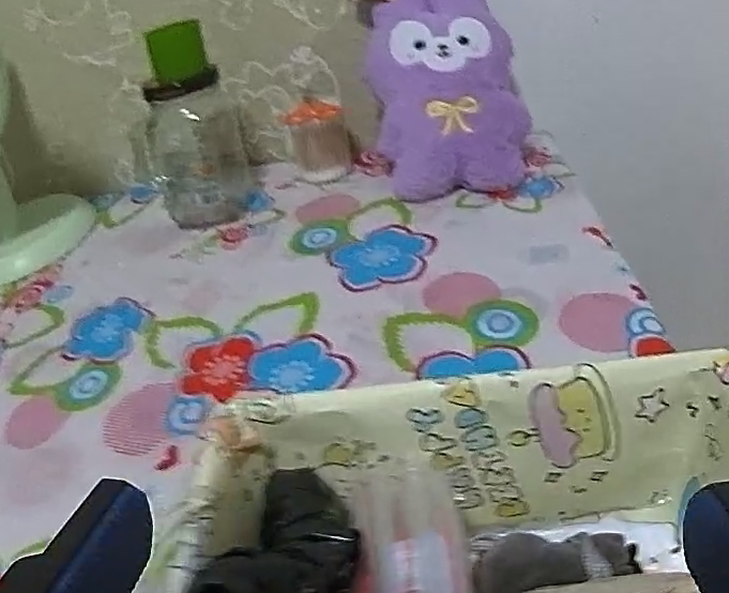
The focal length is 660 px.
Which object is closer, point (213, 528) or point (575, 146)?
point (213, 528)

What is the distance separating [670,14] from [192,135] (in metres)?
0.512

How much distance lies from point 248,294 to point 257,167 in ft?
0.840

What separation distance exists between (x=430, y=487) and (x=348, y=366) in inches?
6.94

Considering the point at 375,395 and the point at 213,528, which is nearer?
the point at 213,528

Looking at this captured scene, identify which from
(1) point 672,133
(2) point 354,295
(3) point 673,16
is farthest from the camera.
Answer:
(1) point 672,133

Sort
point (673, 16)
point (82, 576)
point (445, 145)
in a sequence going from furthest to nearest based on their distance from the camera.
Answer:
point (673, 16) > point (445, 145) > point (82, 576)

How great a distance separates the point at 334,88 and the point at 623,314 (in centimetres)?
40.9

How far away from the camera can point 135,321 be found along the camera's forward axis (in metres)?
0.487

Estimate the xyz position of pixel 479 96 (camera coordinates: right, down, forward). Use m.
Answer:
(0.098, -0.174, 0.551)

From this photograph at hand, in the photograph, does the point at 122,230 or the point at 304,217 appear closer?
the point at 304,217

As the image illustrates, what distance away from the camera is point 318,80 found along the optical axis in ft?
2.201

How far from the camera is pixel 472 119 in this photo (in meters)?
0.548

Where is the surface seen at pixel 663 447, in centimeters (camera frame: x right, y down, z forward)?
(11.7, 6.0, 23.7)

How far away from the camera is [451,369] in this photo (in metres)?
0.385

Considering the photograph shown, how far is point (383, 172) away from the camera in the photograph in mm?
641

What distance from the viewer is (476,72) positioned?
0.552 m

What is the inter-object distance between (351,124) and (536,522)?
1.729 ft

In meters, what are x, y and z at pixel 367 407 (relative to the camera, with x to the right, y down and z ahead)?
(0.001, 0.039, 0.232)

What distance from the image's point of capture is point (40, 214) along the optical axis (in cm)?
65.8

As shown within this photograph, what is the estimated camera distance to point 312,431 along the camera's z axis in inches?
9.41

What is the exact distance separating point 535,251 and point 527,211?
6.4cm

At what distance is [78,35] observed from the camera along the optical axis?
25.03 inches
